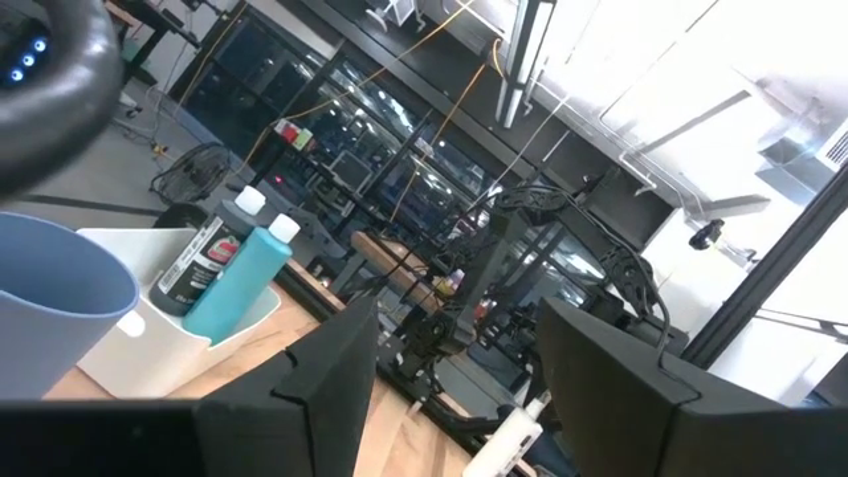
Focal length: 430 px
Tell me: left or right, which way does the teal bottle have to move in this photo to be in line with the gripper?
right
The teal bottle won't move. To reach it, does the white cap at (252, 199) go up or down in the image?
down
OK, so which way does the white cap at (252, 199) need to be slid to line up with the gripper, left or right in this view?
right
